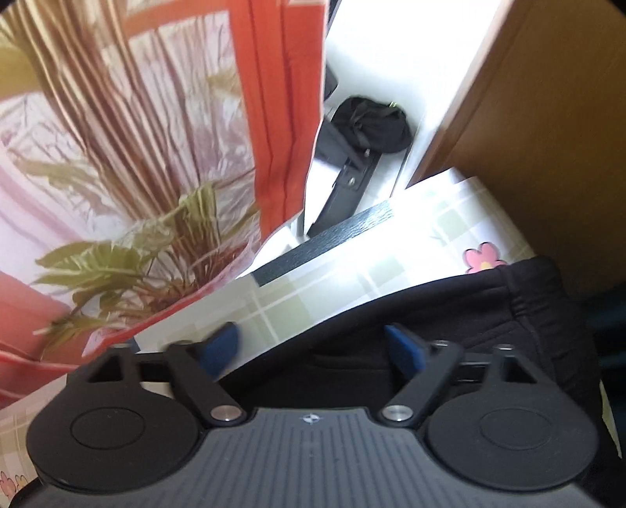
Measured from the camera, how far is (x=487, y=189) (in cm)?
21.8

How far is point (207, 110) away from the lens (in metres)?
0.21

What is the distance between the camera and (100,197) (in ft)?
0.66

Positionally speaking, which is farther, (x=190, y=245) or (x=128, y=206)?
(x=190, y=245)

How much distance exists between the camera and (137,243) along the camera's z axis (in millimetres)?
269

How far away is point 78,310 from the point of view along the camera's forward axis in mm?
268

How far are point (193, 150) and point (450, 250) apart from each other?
22.3 centimetres

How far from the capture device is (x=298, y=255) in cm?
18.5

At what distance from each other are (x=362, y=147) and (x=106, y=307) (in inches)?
29.06

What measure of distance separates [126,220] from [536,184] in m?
0.37

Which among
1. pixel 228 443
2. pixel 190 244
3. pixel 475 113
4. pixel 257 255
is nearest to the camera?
pixel 228 443

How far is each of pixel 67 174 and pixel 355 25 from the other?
0.57m

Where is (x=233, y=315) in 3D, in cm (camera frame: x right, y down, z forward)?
(-4.5, 3.4, 16.5)

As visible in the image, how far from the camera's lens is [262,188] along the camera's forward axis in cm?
34.7

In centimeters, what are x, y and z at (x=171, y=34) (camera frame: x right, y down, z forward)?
(-9.2, -14.7, 13.5)

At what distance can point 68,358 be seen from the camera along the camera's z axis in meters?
0.30

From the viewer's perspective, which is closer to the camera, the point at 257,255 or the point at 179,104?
the point at 179,104
